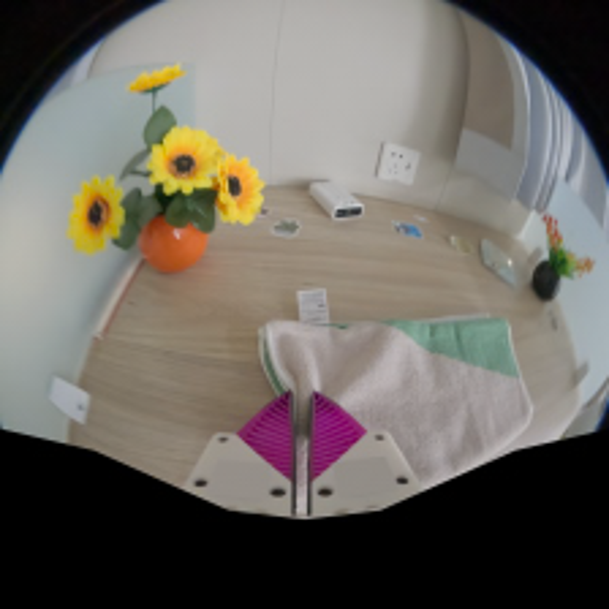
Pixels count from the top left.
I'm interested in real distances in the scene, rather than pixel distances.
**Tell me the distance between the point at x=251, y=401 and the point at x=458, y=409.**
20 cm

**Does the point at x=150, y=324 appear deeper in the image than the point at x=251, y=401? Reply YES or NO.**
YES

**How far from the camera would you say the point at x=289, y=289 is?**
30 cm

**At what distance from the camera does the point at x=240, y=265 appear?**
32 cm

